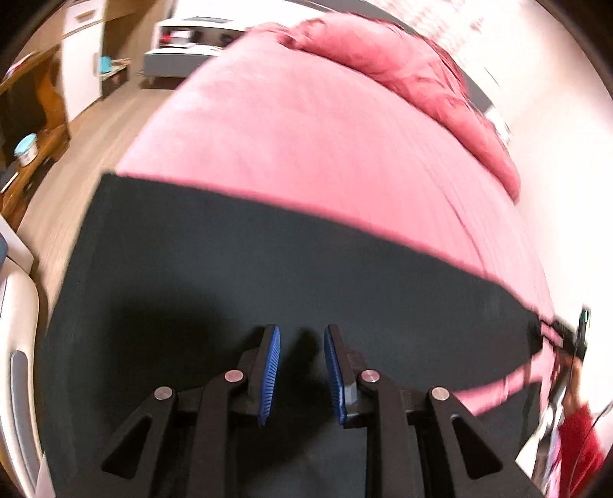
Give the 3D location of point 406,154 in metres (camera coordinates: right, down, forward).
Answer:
(0.209, -0.218, 0.395)

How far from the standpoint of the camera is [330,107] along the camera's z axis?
36.4 cm

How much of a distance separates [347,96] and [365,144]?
219mm

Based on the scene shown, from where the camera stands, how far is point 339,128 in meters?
0.33

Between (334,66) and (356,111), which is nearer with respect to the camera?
(356,111)

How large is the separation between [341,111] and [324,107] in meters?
0.04

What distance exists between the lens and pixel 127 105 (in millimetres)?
770

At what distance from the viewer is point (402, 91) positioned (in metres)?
0.70

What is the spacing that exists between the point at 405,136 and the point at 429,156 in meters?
0.08

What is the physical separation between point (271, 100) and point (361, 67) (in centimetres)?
65.9

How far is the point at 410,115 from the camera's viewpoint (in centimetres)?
59.0

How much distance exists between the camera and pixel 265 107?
0.925 ft

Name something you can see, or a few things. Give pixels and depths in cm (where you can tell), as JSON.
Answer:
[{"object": "white cabinet", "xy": [184, 38]}, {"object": "pink bed", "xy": [306, 145], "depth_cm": 26.7}]

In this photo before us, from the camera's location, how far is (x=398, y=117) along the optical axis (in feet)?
1.69

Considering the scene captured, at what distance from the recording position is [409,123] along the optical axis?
529 mm

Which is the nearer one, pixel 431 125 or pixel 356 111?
pixel 356 111

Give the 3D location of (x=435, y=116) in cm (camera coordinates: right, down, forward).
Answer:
(59.0, -65.7, 75.9)
